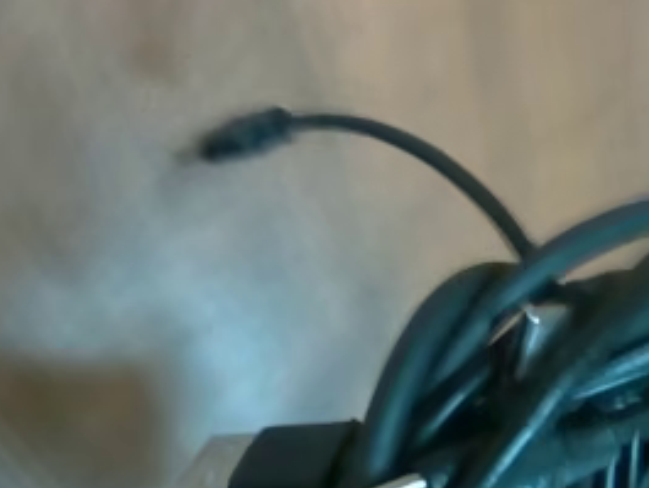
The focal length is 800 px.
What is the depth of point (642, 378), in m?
0.10
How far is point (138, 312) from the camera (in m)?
0.23
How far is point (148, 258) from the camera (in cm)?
22.5
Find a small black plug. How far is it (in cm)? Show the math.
Location: (253, 133)
Endpoints: (196, 152), (292, 120)
Apparent size = √((292 - 196)² + (152 - 120)²) = 101 px
Actual size ≈ 2.8 cm
Distance from the camera = focal length · actual size / apparent size = 800 · 2.8 / 101 = 22.2 cm
